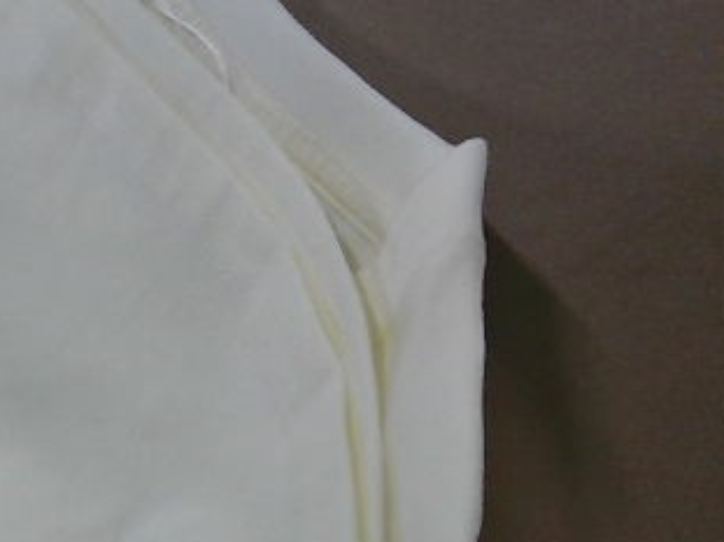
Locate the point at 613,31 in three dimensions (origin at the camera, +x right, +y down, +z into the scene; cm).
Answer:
(5.6, -5.3, 25.0)

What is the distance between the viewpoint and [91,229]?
274 millimetres

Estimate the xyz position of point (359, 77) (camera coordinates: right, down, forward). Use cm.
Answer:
(-0.1, -4.6, 26.4)

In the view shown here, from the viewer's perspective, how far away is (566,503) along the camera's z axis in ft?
0.813

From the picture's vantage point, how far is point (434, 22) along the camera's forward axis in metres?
0.263

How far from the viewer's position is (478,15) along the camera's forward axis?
26.0 centimetres

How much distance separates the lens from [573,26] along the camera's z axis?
0.253 m

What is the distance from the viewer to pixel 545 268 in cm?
25.2

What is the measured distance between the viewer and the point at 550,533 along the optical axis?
0.249 m

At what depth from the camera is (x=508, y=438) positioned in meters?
0.253

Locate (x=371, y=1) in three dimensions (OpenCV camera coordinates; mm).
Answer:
(2, -65, 268)

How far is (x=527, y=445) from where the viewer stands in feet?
0.824
